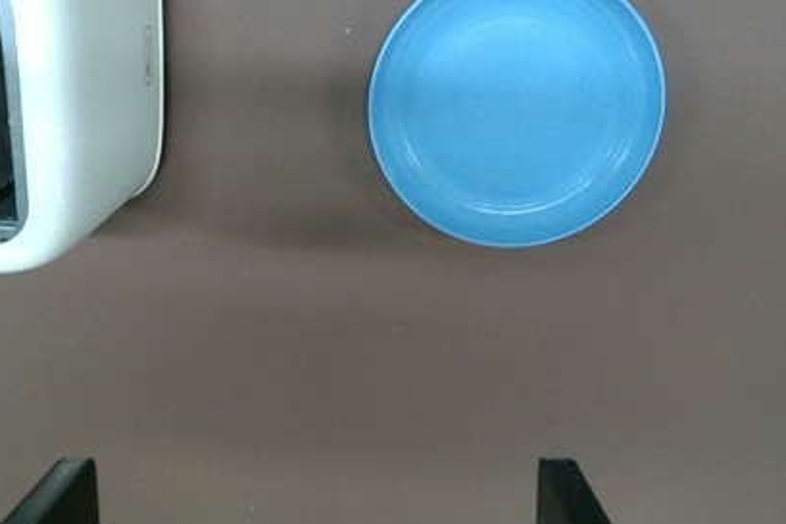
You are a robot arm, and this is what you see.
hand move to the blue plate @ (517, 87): 11.4cm right, 10.4cm up and 36.2cm forward
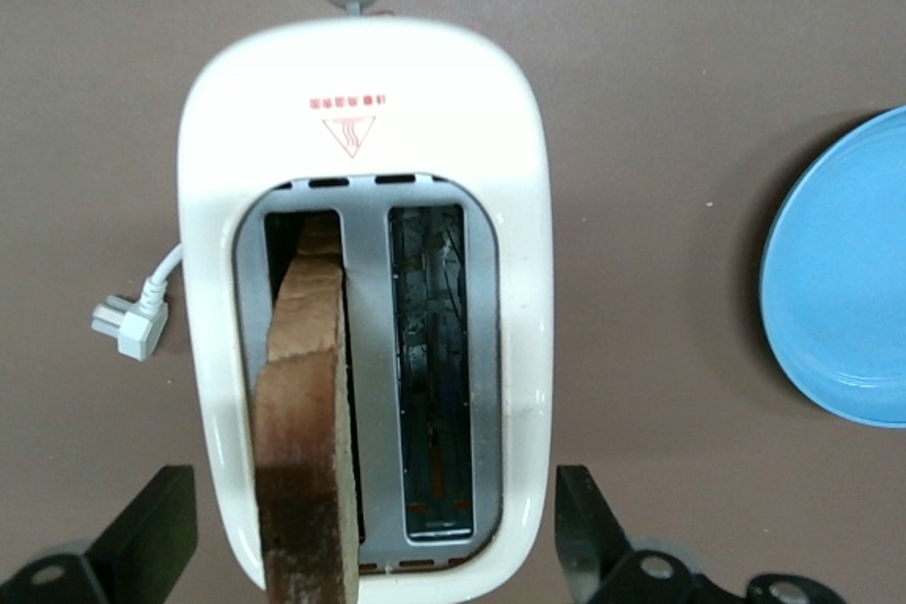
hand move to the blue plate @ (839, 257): 26.7cm right, 3.9cm up and 20.7cm forward
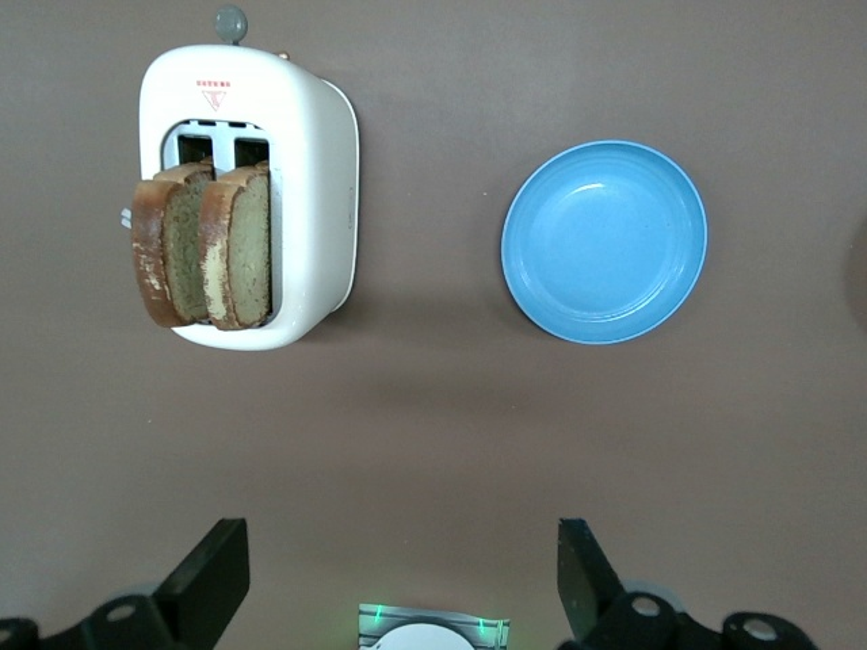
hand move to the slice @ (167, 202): 15.8cm left, 12.8cm up and 17.1cm forward
